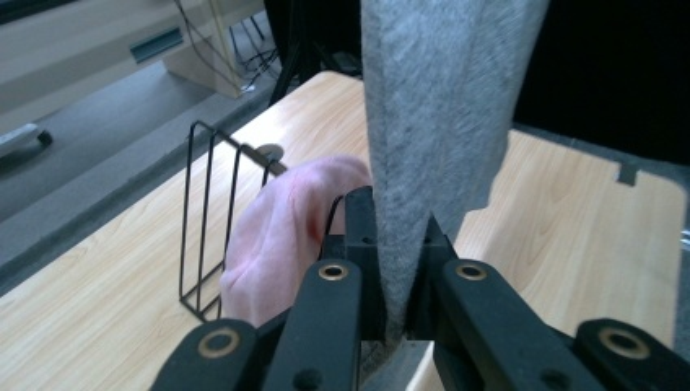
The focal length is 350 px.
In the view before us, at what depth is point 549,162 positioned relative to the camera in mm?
501

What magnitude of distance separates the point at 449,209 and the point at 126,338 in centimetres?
37.2

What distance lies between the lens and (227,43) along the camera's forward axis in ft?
5.194

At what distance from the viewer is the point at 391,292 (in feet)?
0.272

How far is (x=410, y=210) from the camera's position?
0.076 meters

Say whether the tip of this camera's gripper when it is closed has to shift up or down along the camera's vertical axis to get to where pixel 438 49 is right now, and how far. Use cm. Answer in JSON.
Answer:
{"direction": "up", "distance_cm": 3.5}

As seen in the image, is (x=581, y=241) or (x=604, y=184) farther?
(x=604, y=184)

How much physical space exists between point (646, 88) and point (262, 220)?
1.141 meters

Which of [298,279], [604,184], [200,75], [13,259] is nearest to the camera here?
[298,279]

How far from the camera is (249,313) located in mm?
222

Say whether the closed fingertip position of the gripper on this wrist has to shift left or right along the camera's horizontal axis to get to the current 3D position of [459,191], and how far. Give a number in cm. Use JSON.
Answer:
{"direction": "right", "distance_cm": 3.2}

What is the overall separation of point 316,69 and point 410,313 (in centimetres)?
160.1

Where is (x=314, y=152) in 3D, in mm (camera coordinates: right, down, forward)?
(-47, -66, 538)

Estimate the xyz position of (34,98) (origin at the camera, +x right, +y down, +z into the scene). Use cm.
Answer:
(-97.1, -30.4, 109.5)

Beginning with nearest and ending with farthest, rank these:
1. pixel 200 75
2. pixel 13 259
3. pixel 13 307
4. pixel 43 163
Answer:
pixel 13 307, pixel 13 259, pixel 43 163, pixel 200 75

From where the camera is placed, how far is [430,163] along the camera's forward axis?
7.4cm

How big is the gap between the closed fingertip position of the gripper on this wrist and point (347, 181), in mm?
129

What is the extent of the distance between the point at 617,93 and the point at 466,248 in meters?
0.915

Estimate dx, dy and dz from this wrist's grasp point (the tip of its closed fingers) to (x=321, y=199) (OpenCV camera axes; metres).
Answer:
(-0.024, -0.005, 0.103)

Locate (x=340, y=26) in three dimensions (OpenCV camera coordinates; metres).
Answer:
(-0.020, -0.691, 1.440)

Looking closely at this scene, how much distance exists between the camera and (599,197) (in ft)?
1.484

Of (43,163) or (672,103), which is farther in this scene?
(43,163)

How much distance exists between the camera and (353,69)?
5.173 ft

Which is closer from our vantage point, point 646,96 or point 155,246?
point 155,246

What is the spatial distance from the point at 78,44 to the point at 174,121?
1.678ft

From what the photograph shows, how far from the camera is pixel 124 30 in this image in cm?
122.1

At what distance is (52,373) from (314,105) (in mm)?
494
